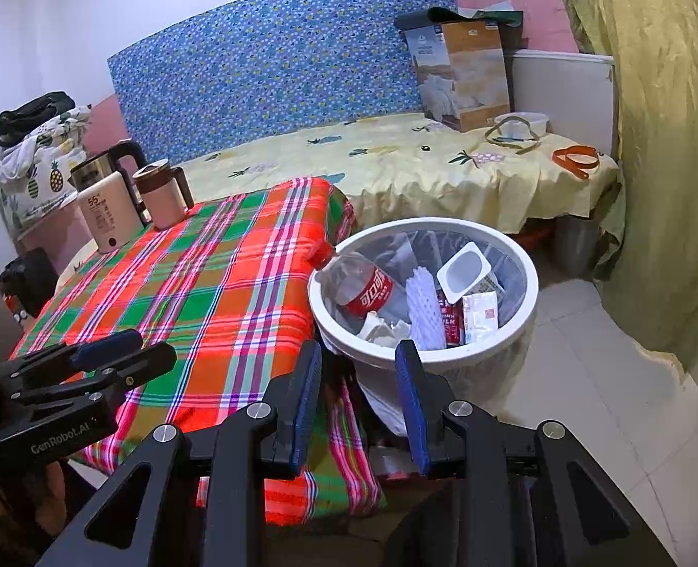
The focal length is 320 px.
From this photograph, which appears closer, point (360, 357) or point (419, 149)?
point (360, 357)

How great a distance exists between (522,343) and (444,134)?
1120mm

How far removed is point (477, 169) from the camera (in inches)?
28.75

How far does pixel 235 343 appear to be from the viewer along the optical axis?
0.284 metres

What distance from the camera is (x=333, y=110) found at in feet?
4.746

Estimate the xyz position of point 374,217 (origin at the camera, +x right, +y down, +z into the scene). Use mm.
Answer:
(61, -161, 751)

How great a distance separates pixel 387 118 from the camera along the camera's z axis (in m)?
1.434

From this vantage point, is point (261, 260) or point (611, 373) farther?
point (611, 373)

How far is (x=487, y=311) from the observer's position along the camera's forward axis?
278mm

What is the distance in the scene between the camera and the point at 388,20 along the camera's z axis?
1168 mm

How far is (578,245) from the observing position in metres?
0.859

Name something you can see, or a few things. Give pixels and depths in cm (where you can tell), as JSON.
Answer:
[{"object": "box", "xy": [465, 74], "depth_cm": 102.1}, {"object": "pink mug", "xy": [163, 199], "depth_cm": 54.6}, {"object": "plaid-covered table", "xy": [219, 291], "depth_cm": 35.9}, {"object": "kettle", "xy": [107, 212], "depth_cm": 52.3}, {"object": "white foam net", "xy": [424, 307]}, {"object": "bed", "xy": [413, 163], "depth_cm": 83.0}]

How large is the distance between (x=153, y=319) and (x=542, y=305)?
104.1 cm

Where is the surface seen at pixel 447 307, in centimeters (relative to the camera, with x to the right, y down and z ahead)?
(10.8, 2.7, 33.5)

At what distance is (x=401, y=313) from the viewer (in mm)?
347

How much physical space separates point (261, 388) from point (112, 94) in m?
1.909

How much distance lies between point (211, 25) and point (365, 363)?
5.675 feet
